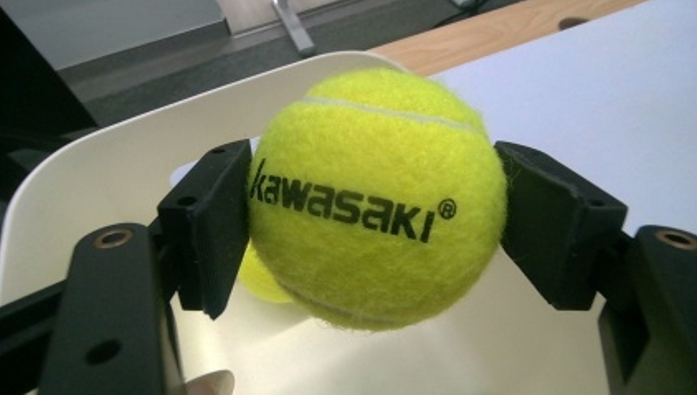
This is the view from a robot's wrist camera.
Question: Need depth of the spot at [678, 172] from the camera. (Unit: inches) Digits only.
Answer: 12.0

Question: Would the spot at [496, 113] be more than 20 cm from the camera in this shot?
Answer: yes

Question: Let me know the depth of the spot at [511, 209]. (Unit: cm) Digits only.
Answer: 10.1

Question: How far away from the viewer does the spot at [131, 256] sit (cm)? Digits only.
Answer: 6.8

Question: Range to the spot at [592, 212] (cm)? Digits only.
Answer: 7.5

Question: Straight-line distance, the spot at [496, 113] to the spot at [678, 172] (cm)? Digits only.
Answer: 15.8

